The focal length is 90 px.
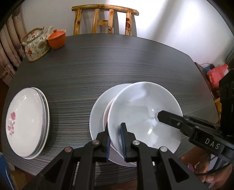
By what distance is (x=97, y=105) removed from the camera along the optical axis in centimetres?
13.8

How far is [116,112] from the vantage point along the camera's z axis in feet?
0.402

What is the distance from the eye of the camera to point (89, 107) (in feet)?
0.662

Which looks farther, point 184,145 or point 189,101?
point 189,101

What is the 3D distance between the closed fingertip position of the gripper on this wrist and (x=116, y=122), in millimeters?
13

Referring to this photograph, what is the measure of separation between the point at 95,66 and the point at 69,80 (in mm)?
90

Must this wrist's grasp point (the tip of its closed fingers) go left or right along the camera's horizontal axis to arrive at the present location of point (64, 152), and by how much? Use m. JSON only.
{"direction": "left", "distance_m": 0.043}

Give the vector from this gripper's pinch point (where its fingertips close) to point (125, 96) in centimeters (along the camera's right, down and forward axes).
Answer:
(1.5, -4.1, 0.0)

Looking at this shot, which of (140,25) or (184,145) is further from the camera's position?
(140,25)

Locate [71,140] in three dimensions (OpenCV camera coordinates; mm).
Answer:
(-95, 85, 163)

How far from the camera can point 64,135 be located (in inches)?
6.46

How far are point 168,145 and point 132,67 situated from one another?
249 mm

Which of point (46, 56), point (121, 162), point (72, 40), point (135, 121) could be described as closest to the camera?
point (121, 162)

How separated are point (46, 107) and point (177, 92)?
39.8 cm

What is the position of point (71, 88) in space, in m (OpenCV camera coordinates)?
(-0.117, -0.033, 0.214)

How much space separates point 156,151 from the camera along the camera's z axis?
6.6cm

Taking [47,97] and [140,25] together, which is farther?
[140,25]

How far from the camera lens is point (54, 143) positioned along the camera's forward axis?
150mm

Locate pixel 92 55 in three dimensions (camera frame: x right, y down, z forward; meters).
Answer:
(-0.080, -0.157, 0.278)

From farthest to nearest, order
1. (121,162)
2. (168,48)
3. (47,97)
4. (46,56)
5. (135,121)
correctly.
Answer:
1. (168,48)
2. (46,56)
3. (47,97)
4. (135,121)
5. (121,162)

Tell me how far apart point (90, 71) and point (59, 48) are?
217 millimetres

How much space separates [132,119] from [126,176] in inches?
5.52

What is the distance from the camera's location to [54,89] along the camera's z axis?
0.204m

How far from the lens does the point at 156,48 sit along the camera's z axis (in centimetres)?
39.0

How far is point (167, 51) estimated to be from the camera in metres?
0.410

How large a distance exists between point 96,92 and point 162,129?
172mm

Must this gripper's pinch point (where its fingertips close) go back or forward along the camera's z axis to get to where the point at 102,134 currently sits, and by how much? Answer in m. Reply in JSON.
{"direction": "back", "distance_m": 0.037}
